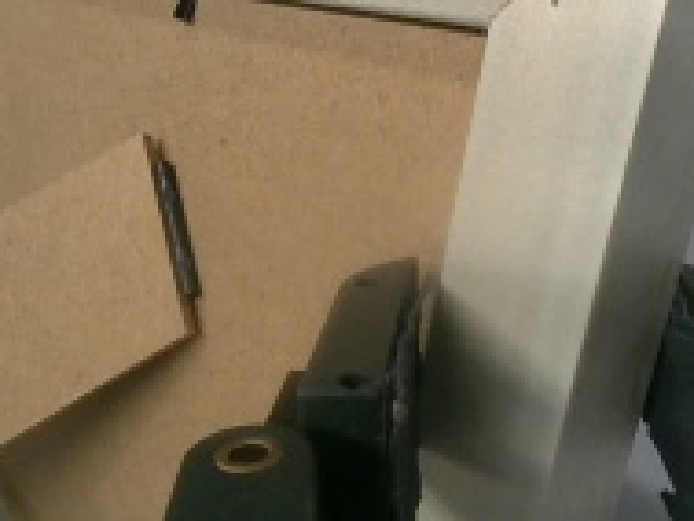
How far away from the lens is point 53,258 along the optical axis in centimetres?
18.0

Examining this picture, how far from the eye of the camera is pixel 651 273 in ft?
0.270

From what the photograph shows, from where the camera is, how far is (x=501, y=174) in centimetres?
8.4

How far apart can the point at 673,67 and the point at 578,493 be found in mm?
47

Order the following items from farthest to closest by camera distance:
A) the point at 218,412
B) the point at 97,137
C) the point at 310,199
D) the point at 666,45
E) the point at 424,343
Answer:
the point at 97,137 > the point at 218,412 > the point at 310,199 > the point at 424,343 > the point at 666,45

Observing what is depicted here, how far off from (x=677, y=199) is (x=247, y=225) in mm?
86

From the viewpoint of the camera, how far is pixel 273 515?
0.202 feet

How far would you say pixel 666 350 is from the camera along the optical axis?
87 mm

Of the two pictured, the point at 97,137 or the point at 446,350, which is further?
the point at 97,137

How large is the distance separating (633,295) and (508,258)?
0.045 ft

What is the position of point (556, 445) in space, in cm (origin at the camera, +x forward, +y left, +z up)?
(8.0, -2.2, -1.9)

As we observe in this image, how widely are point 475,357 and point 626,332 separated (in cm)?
1.7

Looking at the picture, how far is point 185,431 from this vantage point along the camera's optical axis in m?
0.175

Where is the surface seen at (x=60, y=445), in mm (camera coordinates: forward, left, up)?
(227, 76, -51)

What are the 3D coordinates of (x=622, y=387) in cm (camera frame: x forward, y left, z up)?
(8.5, -3.1, -1.4)

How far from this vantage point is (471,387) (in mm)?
88

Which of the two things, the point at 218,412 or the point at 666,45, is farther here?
the point at 218,412

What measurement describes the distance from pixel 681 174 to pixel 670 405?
0.085 feet

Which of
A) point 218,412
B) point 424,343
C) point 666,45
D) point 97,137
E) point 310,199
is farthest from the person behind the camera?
point 97,137

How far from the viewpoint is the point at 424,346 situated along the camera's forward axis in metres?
0.094

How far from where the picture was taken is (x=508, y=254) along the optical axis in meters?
0.084

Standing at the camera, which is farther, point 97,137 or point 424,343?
point 97,137
